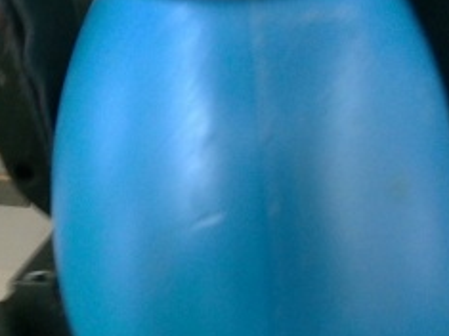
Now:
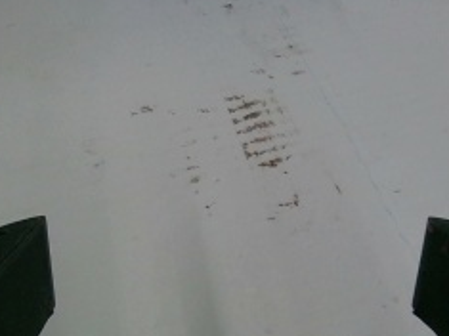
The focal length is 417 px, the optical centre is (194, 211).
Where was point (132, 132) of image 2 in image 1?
out of view
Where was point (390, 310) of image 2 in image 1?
out of view
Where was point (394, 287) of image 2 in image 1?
out of view
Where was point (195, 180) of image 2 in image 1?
out of view
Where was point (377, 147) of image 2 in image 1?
out of view
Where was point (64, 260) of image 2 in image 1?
out of view
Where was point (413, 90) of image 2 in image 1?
out of view
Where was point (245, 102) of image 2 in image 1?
out of view
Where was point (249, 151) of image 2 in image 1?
out of view
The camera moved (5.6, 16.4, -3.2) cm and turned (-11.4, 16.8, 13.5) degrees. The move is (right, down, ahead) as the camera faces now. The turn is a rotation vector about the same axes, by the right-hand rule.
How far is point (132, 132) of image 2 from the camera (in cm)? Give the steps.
Same point in image 1: out of view, so can't triangulate
Depth by eye ~ 30.5 cm
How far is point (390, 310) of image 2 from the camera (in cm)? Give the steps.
Same point in image 1: out of view, so can't triangulate
Depth by eye ~ 23.5 cm
